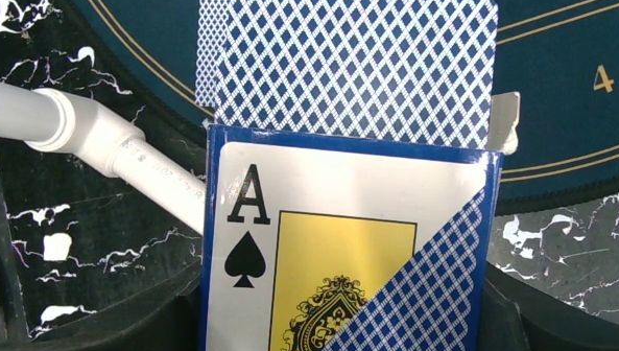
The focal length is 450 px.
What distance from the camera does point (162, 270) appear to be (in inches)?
11.44

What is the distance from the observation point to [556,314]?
79mm

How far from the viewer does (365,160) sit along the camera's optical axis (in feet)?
0.325

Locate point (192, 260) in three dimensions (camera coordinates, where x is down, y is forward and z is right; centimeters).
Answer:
(5.3, 28.7, -7.2)

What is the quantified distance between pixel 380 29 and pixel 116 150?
20.7 cm

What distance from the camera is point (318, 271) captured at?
0.100 metres

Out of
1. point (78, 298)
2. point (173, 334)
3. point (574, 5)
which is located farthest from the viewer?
point (78, 298)

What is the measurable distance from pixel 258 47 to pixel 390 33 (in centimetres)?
3.0

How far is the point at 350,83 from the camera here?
0.101 meters

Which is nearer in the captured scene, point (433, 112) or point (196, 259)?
point (433, 112)

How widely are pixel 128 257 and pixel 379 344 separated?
23.5 cm

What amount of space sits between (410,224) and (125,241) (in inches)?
9.54

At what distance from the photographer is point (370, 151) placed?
9.9cm

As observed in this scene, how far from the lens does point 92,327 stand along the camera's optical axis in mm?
81

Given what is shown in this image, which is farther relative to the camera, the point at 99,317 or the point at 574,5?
the point at 574,5

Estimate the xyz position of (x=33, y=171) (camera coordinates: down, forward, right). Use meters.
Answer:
(-0.002, 0.307, -0.178)

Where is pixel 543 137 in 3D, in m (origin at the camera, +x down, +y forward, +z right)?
(-0.022, 0.247, 0.133)

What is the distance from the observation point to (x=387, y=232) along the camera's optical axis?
0.099 m

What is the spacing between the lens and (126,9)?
292 mm

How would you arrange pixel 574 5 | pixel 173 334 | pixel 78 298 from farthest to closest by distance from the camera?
pixel 78 298, pixel 574 5, pixel 173 334

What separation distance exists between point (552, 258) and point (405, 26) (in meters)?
0.206

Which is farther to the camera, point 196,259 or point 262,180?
point 196,259
